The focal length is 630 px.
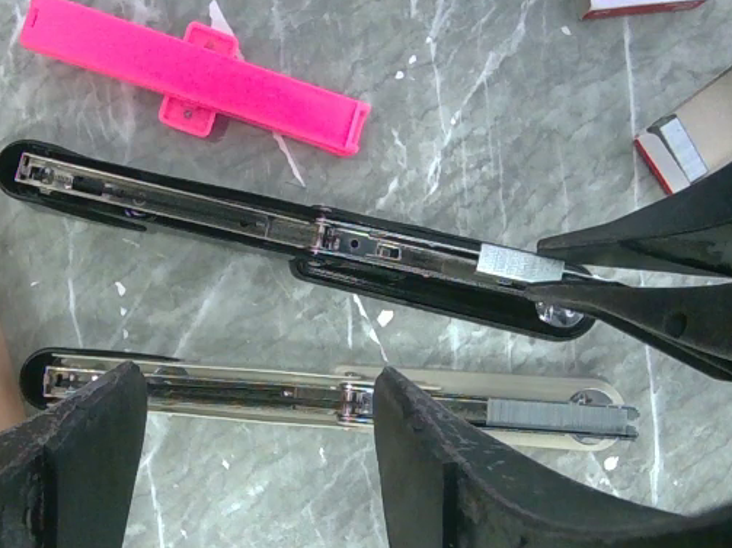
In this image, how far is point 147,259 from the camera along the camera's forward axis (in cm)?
28.9

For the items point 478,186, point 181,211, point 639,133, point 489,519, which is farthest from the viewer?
point 639,133

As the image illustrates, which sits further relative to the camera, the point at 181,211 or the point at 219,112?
the point at 219,112

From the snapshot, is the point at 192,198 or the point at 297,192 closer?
the point at 192,198

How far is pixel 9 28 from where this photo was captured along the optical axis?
0.919 feet

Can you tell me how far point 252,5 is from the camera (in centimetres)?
30.8

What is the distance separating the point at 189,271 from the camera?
0.29 m

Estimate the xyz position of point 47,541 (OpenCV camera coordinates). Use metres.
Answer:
(-0.044, 0.037, 0.080)

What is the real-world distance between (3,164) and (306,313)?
0.15 m

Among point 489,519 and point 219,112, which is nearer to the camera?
point 489,519

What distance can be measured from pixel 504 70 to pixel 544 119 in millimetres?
33

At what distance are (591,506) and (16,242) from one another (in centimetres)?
28.0

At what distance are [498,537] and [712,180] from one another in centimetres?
17.0

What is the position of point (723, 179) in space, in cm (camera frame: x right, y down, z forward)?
(10.2, -2.7, 19.6)

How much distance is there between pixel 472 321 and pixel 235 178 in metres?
0.14

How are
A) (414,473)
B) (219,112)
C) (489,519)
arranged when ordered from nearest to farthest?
1. (489,519)
2. (414,473)
3. (219,112)

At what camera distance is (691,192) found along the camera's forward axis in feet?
0.69

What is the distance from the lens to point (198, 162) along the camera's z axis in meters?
0.30

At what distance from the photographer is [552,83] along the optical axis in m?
0.34

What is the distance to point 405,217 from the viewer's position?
1.051ft

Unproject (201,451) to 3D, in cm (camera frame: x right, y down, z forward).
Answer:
(-7.9, 8.5, 29.0)

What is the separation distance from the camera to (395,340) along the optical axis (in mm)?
315

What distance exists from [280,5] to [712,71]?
0.23m
